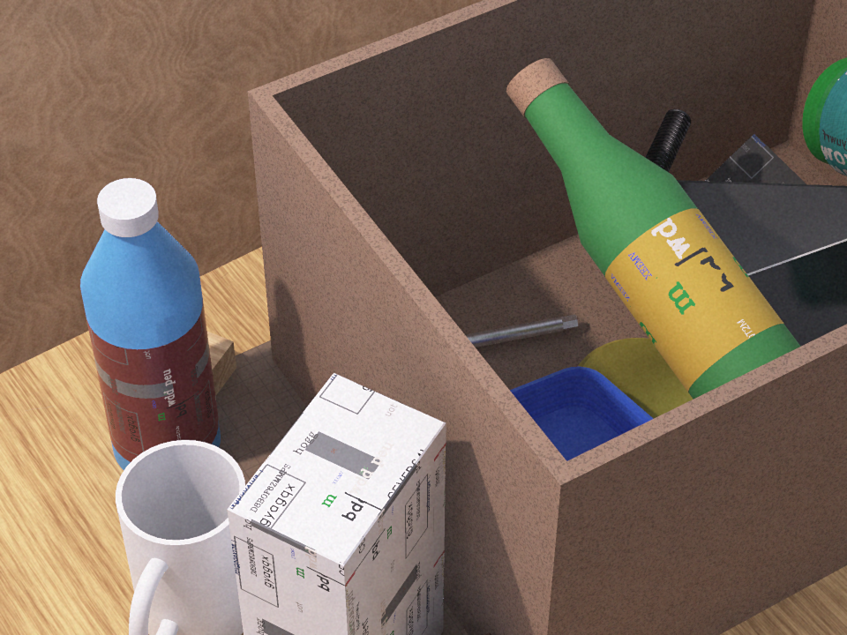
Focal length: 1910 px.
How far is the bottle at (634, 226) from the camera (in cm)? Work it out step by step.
Real size ~ 5.9 cm
Edges: (592, 258), (683, 191)
Size in the image = sqrt((683 - 592)**2 + (258 - 191)**2) = 113 px
Depth = focal length * real size / size in the image = 1910 * 5.9 / 113 = 99.7 cm
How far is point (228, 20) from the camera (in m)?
1.581
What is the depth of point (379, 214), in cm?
112.1
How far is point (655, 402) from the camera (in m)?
1.104
